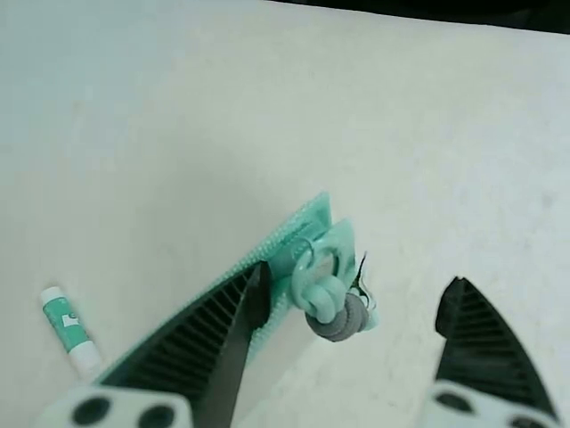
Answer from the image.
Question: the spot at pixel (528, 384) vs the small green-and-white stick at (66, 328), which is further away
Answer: The small green-and-white stick at (66, 328).

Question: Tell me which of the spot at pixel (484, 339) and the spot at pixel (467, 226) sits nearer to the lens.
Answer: The spot at pixel (484, 339).

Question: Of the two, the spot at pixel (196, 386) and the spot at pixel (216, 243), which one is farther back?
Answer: The spot at pixel (216, 243).

